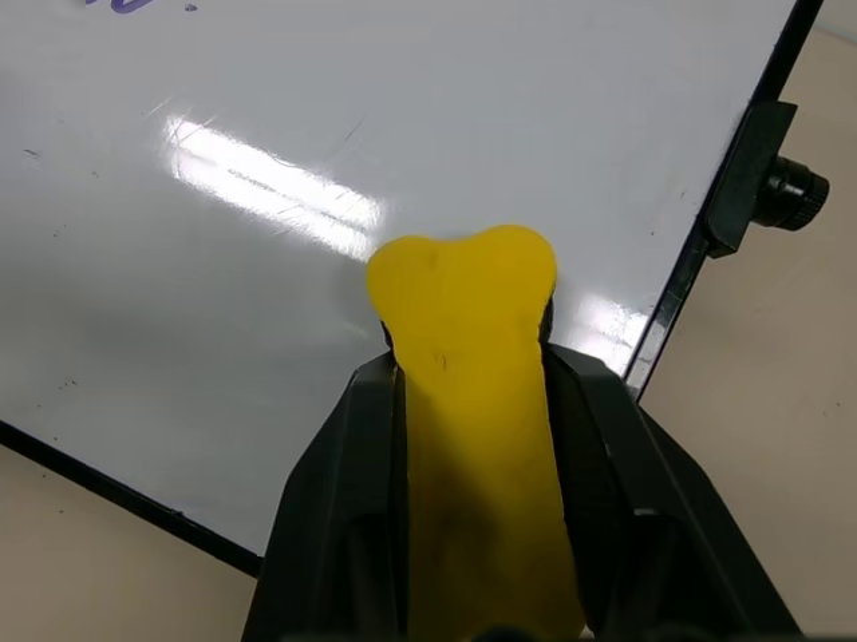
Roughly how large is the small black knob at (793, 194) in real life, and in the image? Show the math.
Real size ≈ 1.4 cm
Endpoints: (777, 227), (806, 168)
Size in the image = √((806 - 777)² + (227 - 168)²) = 66 px
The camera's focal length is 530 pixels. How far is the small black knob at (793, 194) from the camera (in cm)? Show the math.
Distance from the camera = focal length × real size / size in the image = 530 × 1.4 / 66 = 11.2 cm
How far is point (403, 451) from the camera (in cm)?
7.9
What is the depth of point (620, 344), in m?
0.11
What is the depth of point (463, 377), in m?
0.09
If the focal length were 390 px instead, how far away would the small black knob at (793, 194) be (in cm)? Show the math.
Distance from the camera = focal length × real size / size in the image = 390 × 1.4 / 66 = 8.3 cm
